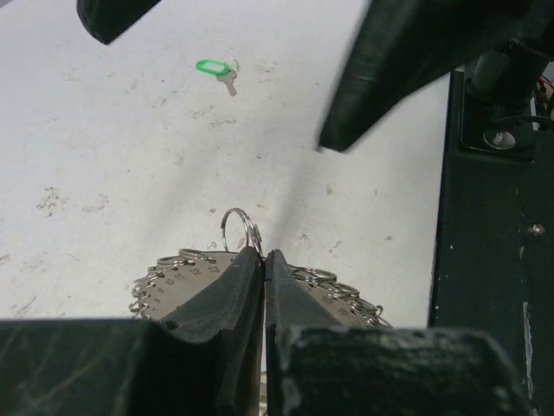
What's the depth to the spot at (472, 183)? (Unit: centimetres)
That's 34.8cm.

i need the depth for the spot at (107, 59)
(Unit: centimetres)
That's 50.3cm.

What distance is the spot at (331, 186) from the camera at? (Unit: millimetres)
It's roughly 354mm from the lens.

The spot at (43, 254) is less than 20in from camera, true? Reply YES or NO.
YES.

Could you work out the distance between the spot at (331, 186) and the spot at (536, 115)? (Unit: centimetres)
~25.7cm

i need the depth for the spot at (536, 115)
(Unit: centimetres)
Looks like 41.3cm.

